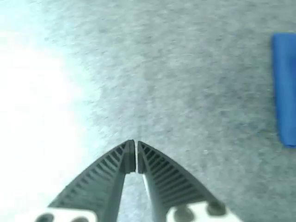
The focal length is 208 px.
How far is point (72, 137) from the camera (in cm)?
32.0
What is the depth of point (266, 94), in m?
0.279
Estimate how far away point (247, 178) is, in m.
0.271
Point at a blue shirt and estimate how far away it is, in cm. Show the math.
Position in the image: (284, 88)
Edge pixels: (283, 33), (283, 144)
Size in the image = 144 - 33 = 111 px
Real size ≈ 14.4 cm
Depth = focal length * real size / size in the image = 208 * 14.4 / 111 = 27.0 cm
